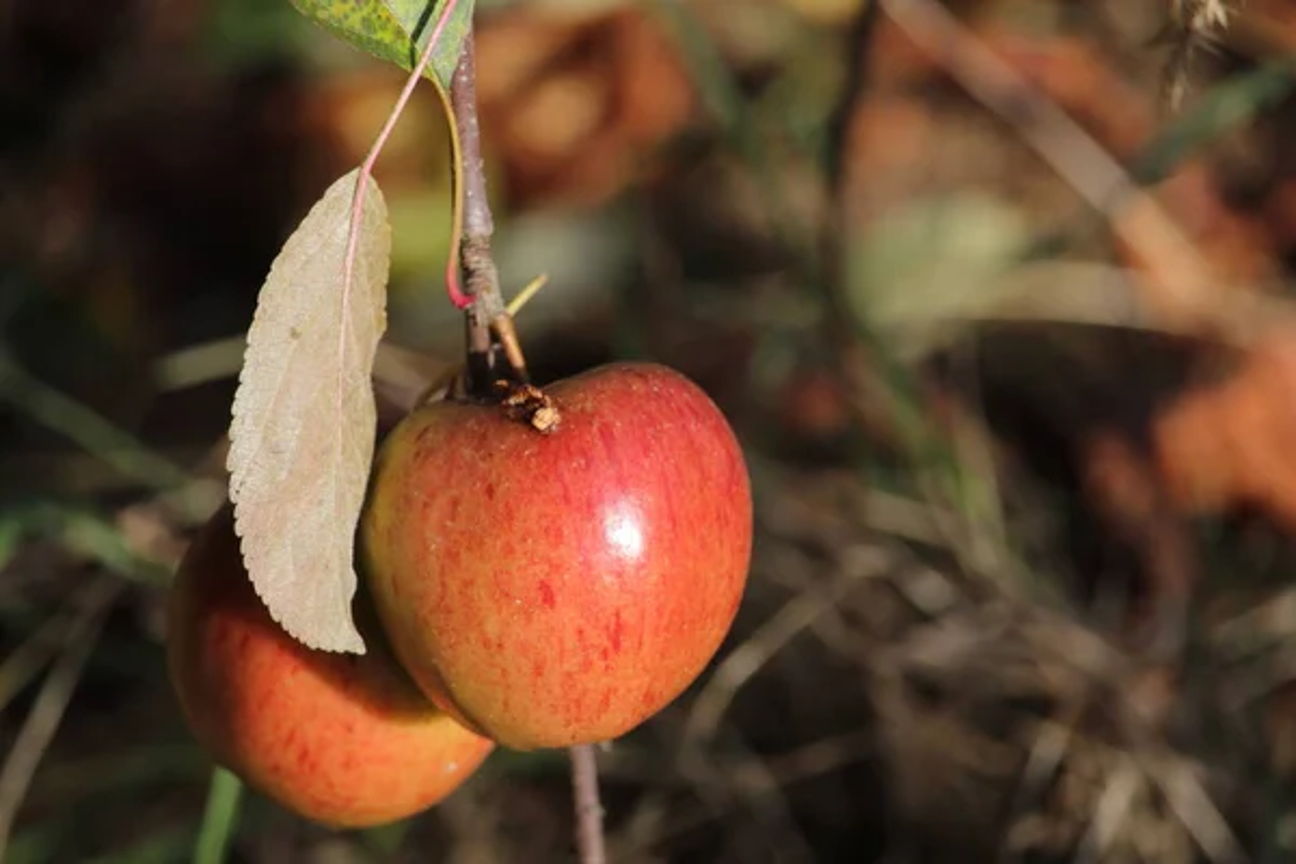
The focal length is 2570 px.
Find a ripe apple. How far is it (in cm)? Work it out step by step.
Location: (560, 554)
Edge pixels: (392, 640), (741, 463)
Size in pixels = √((741 − 392)² + (640 − 463)²) = 391 px
Physical size ≈ 6.7 cm
Distance = focal length × physical size / size in pixels = 2570 × 6.7 / 391 = 44.0 cm
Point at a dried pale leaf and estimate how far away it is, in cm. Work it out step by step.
Location: (309, 417)
Edge pixels: (292, 633), (340, 180)
Size in pixels = √((340 − 292)² + (633 − 180)²) = 456 px
Physical size ≈ 7.8 cm
Distance = focal length × physical size / size in pixels = 2570 × 7.8 / 456 = 44.0 cm
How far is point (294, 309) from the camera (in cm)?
44.3
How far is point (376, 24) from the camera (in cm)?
44.7
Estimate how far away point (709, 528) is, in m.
0.448
